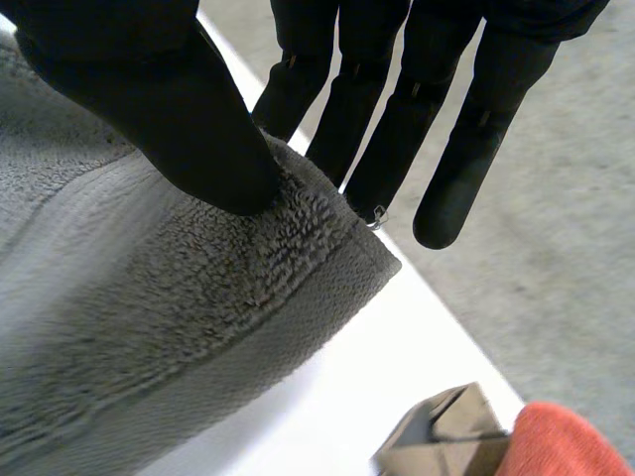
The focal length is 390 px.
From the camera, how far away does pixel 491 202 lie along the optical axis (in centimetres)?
56.7

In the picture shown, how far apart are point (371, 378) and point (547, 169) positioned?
14.57 inches

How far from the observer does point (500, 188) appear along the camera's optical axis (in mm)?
557

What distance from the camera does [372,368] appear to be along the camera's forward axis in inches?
15.82

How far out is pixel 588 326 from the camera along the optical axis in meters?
0.53

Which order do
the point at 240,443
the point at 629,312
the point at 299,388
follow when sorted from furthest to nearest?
the point at 629,312 → the point at 299,388 → the point at 240,443

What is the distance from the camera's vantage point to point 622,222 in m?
0.49

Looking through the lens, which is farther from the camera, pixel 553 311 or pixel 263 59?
pixel 263 59

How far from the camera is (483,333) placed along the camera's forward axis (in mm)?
606

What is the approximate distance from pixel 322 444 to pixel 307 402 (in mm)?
34

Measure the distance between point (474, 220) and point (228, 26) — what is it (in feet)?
1.99

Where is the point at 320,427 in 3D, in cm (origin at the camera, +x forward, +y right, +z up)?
(31.5, 0.6, -15.6)

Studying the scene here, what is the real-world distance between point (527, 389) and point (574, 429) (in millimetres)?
382

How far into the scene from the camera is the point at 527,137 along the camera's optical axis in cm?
52.8

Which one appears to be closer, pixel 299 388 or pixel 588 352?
pixel 299 388

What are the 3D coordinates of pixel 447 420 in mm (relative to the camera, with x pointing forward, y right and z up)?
(346, 119, -166)

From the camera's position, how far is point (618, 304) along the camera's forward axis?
1.659 feet

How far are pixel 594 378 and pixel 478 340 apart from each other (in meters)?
0.15

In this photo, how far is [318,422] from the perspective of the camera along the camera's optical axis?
0.32 metres

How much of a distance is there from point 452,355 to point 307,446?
309mm

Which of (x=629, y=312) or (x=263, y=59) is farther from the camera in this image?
(x=263, y=59)

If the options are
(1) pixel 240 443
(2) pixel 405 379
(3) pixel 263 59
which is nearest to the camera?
(1) pixel 240 443

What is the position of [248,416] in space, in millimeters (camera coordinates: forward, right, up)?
(283, -48, -132)
